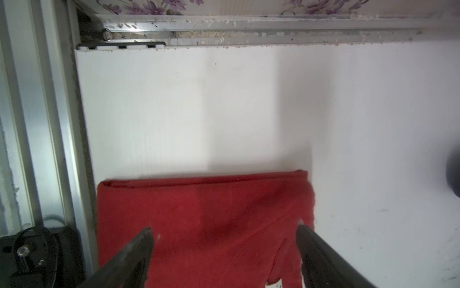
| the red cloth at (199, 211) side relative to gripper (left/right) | Left. |
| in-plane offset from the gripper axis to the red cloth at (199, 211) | 2.8 centimeters to the left, 4.3 centimeters down. |
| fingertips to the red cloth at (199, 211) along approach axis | 5.2 centimeters. |
